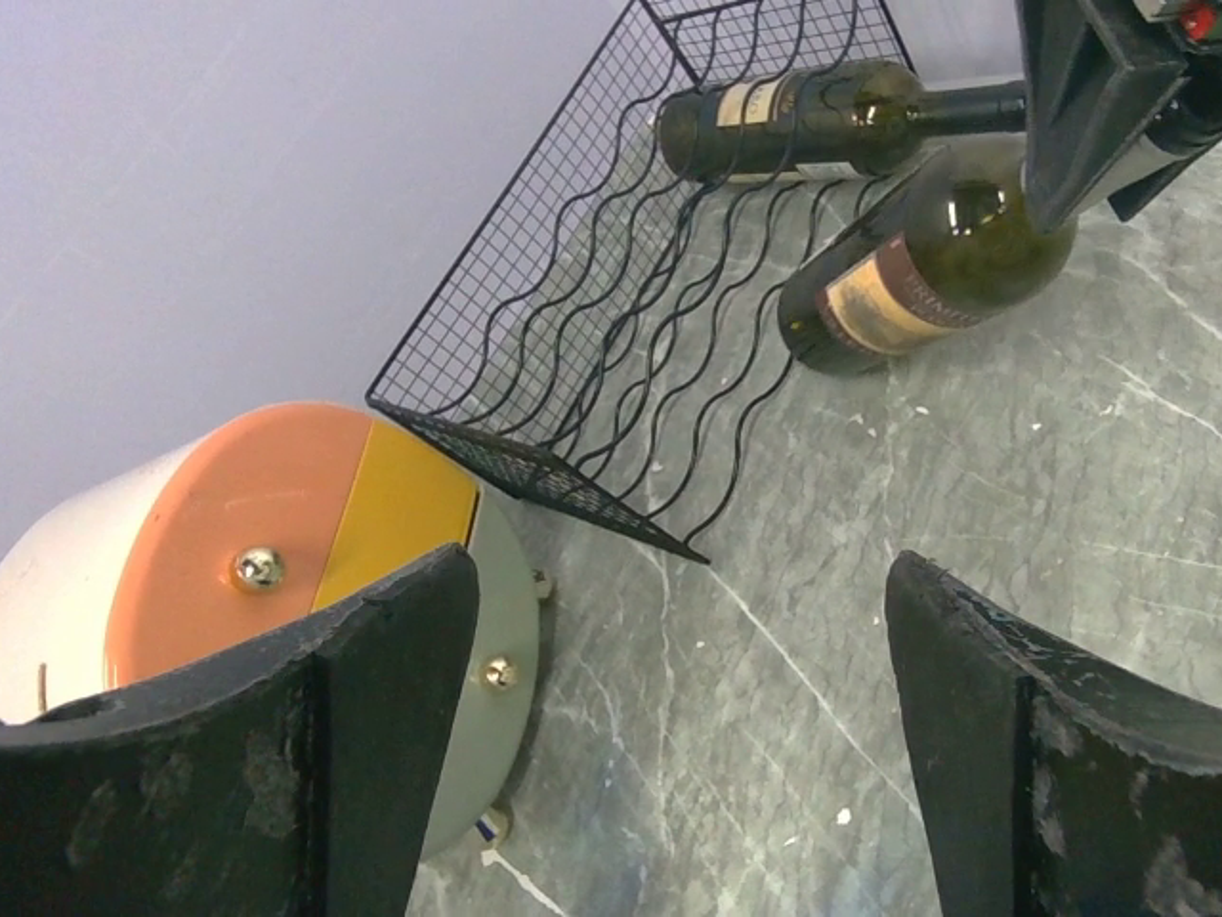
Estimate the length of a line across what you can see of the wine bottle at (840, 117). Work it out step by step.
Actual span ≈ 7.4 cm
Opposite edges: (837, 66), (845, 177)
Apparent span = sqrt((845 - 837)^2 + (177 - 66)^2) = 111 px
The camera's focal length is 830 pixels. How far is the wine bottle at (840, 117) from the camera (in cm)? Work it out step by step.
Depth = focal length * actual span / apparent span = 830 * 7.4 / 111 = 55.3 cm
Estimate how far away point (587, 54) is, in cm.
76.6
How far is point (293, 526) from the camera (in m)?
0.394
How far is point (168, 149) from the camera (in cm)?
54.9
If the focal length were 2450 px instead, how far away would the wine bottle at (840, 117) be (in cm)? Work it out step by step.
Depth = focal length * actual span / apparent span = 2450 * 7.4 / 111 = 163.3 cm
